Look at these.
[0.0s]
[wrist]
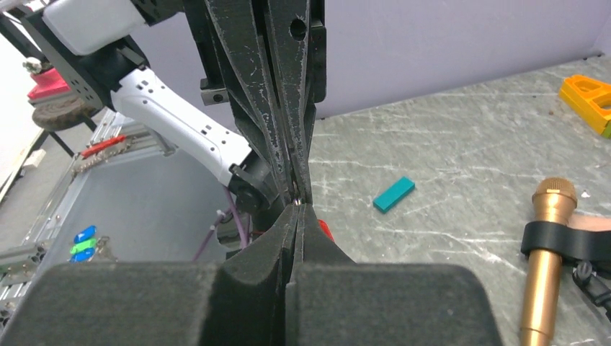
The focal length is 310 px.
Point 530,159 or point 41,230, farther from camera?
point 41,230
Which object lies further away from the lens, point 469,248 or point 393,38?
point 393,38
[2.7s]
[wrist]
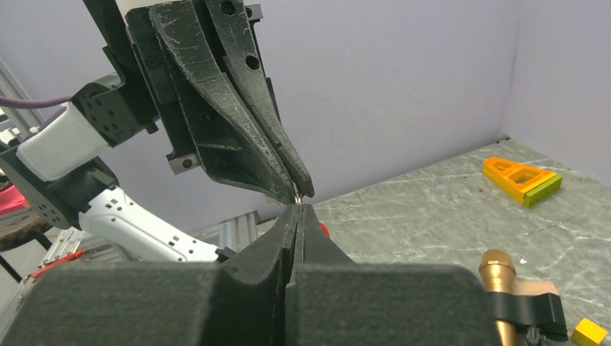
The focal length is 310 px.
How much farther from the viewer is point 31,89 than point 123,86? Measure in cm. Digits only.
28.2
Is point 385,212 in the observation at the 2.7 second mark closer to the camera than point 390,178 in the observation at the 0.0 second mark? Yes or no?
No
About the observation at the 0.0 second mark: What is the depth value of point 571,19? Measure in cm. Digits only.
65.4
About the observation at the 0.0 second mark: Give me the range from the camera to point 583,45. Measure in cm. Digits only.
69.9
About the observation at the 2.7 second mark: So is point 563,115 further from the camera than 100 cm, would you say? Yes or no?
No
